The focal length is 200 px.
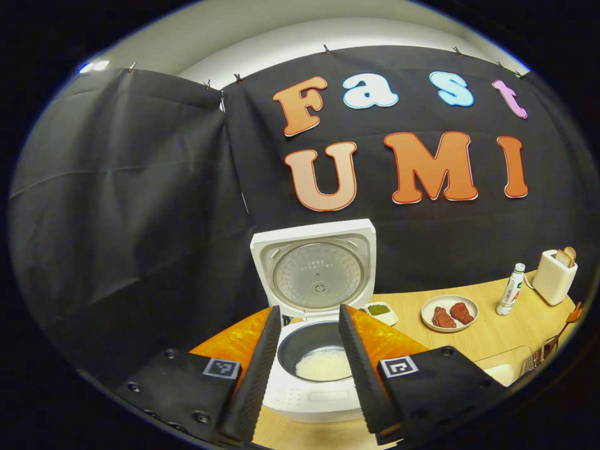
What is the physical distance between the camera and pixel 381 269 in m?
0.780

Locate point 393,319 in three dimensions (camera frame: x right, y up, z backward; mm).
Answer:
(294, -339, -516)

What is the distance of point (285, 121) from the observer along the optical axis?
89.0 centimetres

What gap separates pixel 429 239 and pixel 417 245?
6.0cm

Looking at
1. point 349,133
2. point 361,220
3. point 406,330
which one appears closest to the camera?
point 361,220

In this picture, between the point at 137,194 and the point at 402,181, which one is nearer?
the point at 137,194

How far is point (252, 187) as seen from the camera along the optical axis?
1.076m

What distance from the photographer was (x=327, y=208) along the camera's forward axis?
881 millimetres

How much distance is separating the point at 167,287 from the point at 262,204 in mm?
685

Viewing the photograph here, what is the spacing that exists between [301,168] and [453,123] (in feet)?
2.336

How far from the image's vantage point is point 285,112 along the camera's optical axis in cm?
87.5

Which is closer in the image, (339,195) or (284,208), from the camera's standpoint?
(339,195)

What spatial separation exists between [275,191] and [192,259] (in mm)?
560

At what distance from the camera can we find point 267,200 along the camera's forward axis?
1.060 meters

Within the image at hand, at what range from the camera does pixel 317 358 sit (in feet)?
1.355

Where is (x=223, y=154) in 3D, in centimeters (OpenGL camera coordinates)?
(-42.7, 44.8, -99.2)

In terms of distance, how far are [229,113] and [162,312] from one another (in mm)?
1257

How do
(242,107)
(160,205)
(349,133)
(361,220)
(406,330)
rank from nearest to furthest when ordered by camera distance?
1. (361,220)
2. (406,330)
3. (160,205)
4. (349,133)
5. (242,107)

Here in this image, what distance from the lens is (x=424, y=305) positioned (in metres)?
0.522

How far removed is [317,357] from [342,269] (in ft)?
0.977

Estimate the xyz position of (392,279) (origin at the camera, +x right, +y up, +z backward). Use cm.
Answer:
(39.6, -26.2, -76.2)

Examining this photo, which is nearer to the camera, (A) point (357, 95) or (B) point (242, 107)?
(A) point (357, 95)

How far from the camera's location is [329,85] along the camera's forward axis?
718 millimetres
